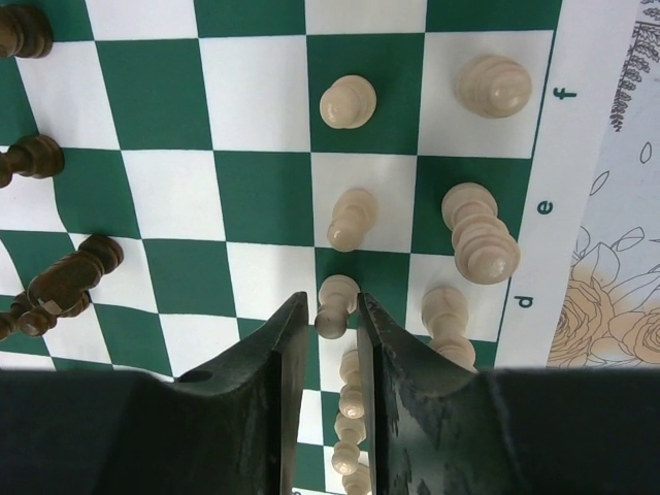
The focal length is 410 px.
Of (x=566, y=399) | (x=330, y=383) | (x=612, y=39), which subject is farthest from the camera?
(x=330, y=383)

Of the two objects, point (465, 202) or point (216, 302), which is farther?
point (216, 302)

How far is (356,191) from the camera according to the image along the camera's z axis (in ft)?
0.48

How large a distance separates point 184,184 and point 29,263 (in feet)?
0.32

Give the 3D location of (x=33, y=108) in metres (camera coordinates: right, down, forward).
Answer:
(-0.116, -0.055, 0.155)

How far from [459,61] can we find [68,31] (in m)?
0.13

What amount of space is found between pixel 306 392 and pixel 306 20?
0.15m

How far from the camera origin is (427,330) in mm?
151

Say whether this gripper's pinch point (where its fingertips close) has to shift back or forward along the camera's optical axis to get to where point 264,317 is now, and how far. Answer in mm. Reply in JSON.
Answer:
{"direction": "forward", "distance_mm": 29}

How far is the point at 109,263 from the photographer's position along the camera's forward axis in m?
0.17

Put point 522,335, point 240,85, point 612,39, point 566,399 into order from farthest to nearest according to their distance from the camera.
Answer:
point 522,335
point 240,85
point 612,39
point 566,399

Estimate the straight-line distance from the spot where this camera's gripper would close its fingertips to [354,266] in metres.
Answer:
0.02

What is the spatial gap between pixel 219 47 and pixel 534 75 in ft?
0.33

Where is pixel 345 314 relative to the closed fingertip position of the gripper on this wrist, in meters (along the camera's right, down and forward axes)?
(0.006, 0.004, 0.000)

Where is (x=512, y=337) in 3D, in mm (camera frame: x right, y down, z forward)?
(71, 34, 160)

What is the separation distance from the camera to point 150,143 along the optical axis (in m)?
0.15

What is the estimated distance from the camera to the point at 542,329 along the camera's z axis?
0.513 feet

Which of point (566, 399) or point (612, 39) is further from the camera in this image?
point (612, 39)

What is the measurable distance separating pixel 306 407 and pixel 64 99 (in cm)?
16.7

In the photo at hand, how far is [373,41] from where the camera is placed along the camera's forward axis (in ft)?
0.41

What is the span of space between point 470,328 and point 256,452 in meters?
0.12

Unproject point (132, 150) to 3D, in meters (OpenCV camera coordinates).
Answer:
(-0.078, -0.039, 0.154)

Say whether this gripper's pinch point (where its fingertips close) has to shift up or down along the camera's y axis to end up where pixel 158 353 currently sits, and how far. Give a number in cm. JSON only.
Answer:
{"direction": "down", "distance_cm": 3.1}

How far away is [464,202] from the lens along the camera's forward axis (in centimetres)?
12.8

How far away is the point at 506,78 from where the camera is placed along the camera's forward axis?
8.8cm

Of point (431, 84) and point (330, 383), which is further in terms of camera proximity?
point (330, 383)

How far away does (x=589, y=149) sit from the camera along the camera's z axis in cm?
12.7
